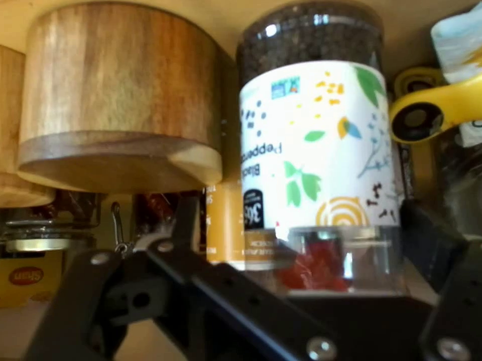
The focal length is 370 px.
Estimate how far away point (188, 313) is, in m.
0.10
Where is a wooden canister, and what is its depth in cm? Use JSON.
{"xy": [120, 134], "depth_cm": 14.0}
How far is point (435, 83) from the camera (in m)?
0.20
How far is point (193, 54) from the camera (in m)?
0.16
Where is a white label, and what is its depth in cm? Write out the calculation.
Location: (319, 183)
Opposite edges: (316, 61), (320, 225)
Size in the image = √((320 − 316)² + (225 − 61)²) = 164 px
Real size ≈ 6.4 cm
Distance from the camera = focal length × real size ÷ size in the image = 370 × 6.4 ÷ 164 = 14.4 cm
